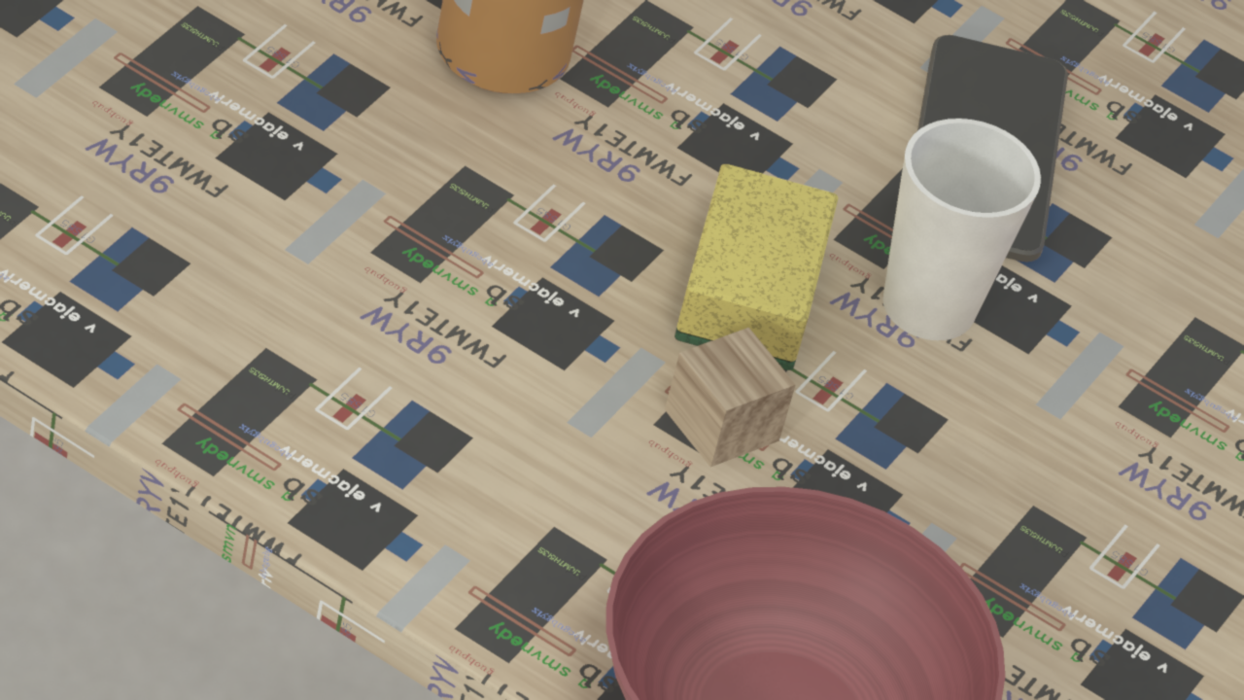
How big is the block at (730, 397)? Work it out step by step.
True size ≈ 6.3 cm
Endpoints: (691, 348), (767, 444)
Size in pixels = sqrt((767 - 691)^2 + (444 - 348)^2) = 122 px
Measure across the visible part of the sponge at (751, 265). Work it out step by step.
True size ≈ 6.2 cm
Endpoints: (696, 250), (816, 283)
Size in pixels = sqrt((816 - 696)^2 + (283 - 250)^2) = 124 px
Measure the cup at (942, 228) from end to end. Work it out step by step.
True size ≈ 11.3 cm
Endpoints: (896, 323), (993, 125)
Size in pixels = sqrt((993 - 896)^2 + (323 - 125)^2) = 220 px
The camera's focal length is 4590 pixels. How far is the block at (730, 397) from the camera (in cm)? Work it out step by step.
Depth = focal length * true size / size in pixels = 4590 * 6.3 / 122 = 237.0 cm
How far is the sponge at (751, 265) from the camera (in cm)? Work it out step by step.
Depth = focal length * true size / size in pixels = 4590 * 6.2 / 124 = 229.5 cm
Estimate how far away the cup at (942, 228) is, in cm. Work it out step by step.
Depth = focal length * true size / size in pixels = 4590 * 11.3 / 220 = 235.8 cm
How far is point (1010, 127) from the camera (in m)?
2.436
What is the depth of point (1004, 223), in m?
2.260
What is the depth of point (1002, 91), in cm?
245.5
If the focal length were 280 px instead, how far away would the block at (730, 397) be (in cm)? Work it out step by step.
Depth = focal length * true size / size in pixels = 280 * 6.3 / 122 = 14.5 cm
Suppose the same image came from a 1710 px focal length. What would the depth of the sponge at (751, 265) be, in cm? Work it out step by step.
Depth = focal length * true size / size in pixels = 1710 * 6.2 / 124 = 85.5 cm
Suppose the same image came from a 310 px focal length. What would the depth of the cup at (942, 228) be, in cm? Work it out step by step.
Depth = focal length * true size / size in pixels = 310 * 11.3 / 220 = 15.9 cm
